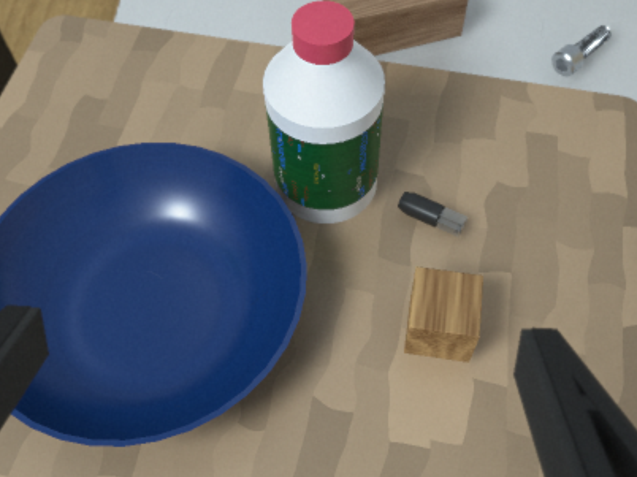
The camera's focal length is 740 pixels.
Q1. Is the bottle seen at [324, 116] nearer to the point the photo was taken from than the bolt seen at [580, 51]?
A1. Yes.

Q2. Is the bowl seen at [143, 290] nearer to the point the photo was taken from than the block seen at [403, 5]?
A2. Yes.

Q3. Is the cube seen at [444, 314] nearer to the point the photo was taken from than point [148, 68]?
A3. Yes.

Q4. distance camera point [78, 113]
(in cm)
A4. 49.7cm.

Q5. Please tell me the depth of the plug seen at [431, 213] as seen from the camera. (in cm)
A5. 43.5cm.

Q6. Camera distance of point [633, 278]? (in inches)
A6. 16.7in.

